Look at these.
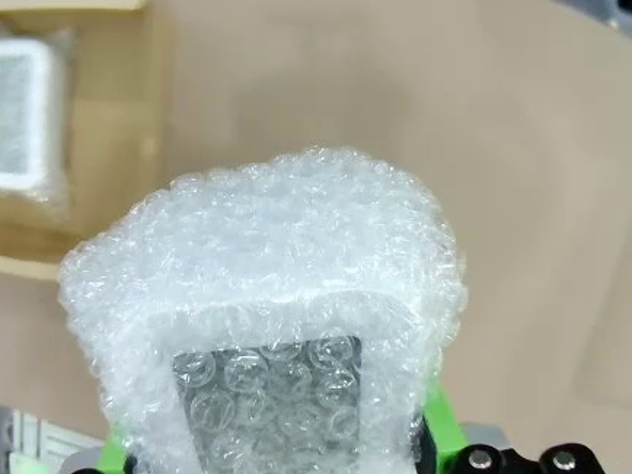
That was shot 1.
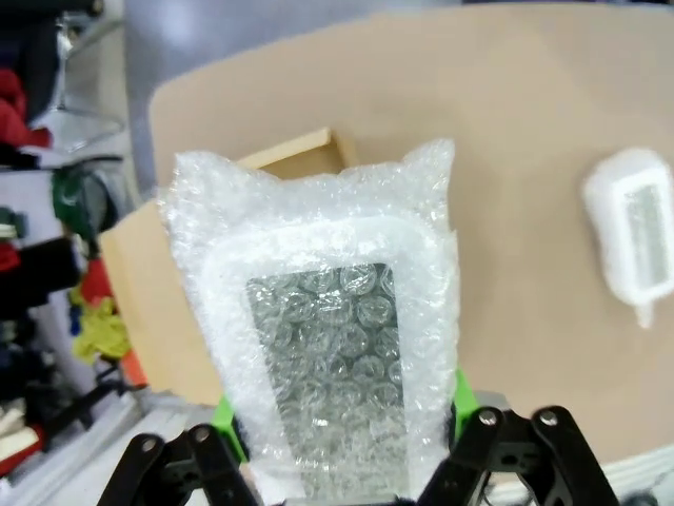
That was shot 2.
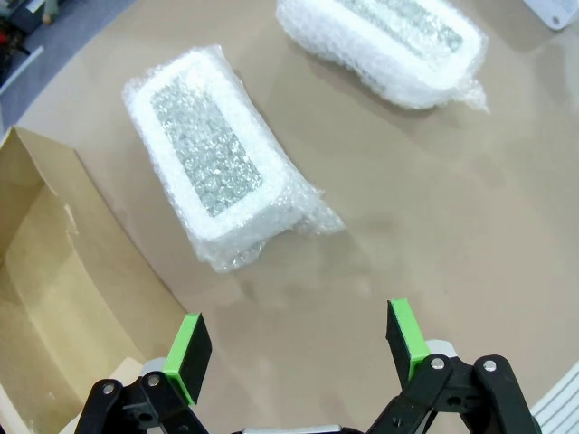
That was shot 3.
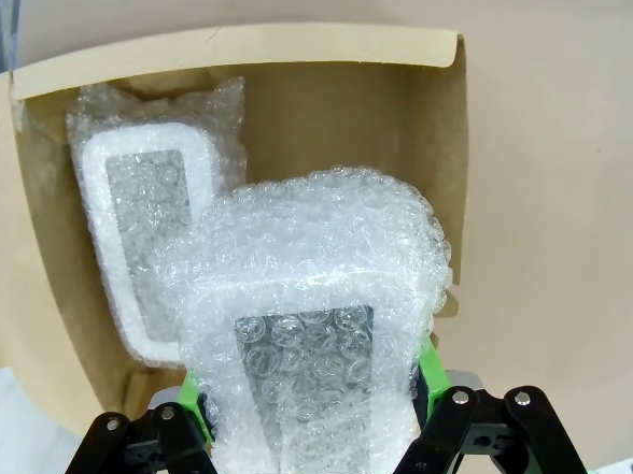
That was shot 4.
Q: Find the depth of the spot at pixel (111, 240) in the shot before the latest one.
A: 9.5 inches
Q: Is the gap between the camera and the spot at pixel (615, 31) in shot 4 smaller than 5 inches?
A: Nope
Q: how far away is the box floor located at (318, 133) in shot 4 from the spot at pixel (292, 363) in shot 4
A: 5.7 inches
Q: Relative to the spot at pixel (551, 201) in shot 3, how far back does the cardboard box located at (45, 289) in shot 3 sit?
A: 2.5 inches
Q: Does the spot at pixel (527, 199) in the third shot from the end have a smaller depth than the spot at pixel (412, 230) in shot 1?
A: Nope
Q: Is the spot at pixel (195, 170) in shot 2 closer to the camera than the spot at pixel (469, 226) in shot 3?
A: Yep
